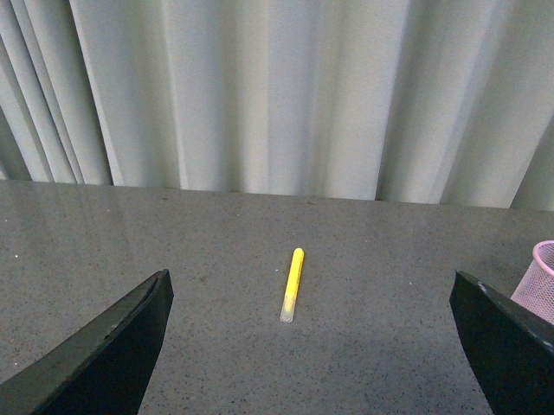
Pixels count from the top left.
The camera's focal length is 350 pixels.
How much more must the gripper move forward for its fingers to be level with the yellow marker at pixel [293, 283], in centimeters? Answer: Something like 27.7 centimeters.
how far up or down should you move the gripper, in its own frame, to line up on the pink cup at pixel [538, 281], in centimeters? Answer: For the arm to point straight at the pink cup at pixel [538, 281], its up/down shift in the end effector's frame is 19.9 centimeters down.
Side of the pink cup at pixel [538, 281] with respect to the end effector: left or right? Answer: My answer: right.
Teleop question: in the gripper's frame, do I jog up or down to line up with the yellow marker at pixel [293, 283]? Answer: In gripper coordinates, pointing straight at the yellow marker at pixel [293, 283] requires the gripper to move down.
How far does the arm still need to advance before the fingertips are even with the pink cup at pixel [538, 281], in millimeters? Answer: The pink cup at pixel [538, 281] is 226 millimeters ahead.
